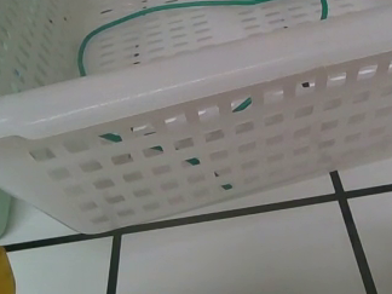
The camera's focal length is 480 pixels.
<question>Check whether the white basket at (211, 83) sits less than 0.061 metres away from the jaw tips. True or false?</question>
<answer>true</answer>
